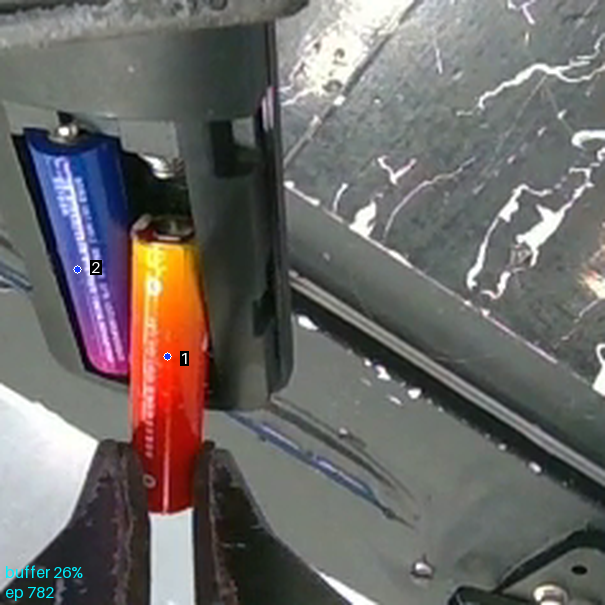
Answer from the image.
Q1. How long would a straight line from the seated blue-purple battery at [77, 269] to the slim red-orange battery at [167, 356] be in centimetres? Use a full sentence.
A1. The distance from the seated blue-purple battery at [77, 269] to the slim red-orange battery at [167, 356] is 1.6 centimetres.

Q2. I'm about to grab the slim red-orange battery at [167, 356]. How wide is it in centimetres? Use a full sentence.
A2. Side to side, the width of the slim red-orange battery at [167, 356] is about 1.0 centimetres.

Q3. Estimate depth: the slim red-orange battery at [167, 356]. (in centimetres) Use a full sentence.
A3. The camera sees the slim red-orange battery at [167, 356] at a depth of 13.1 centimetres.

